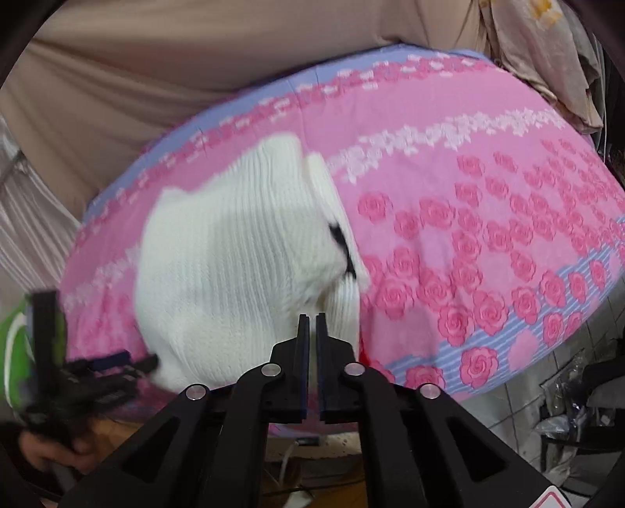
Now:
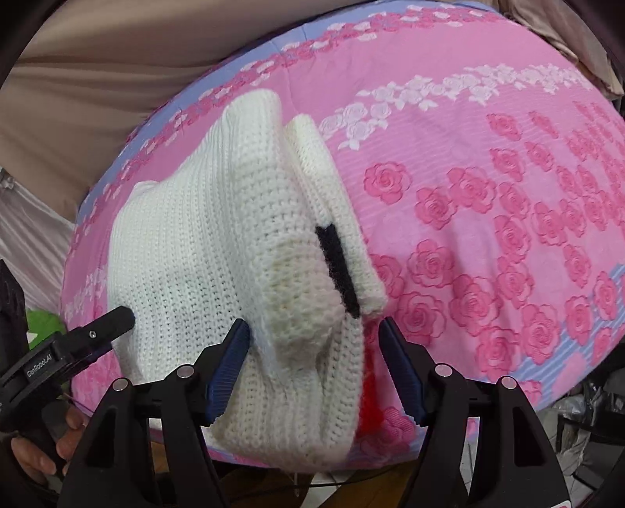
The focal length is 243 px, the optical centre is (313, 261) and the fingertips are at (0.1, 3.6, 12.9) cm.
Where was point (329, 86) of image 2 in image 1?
[336, 130]
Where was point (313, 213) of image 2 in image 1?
[326, 218]
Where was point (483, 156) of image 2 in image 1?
[449, 189]
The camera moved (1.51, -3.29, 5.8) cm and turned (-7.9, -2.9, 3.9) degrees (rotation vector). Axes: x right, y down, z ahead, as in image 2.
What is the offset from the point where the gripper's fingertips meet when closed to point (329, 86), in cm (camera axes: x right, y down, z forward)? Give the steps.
In image 1: (336, 130)
Lens distortion: too large to triangulate
Depth ~ 22.6 cm
Right of the camera ~ 1.8 cm
Down from the camera ~ -20.1 cm
From the fingertips = (right, down, depth) - fingertips = (1.8, -20.1, 22.6) - (0.1, 3.6, 12.9) = (1.7, -23.7, 9.7) cm
Between the fingers? no
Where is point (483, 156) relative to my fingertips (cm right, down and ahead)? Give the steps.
In image 1: (449, 189)
Lens distortion: too large to triangulate
Depth ~ 13.9 cm
Right of the camera ~ 13.1 cm
Down from the camera ~ -8.1 cm
From the fingertips = (right, down, depth) - fingertips = (13.1, -8.1, 13.9) - (0.1, 3.6, 12.9) = (13.0, -11.7, 1.0) cm
Between the fingers? no
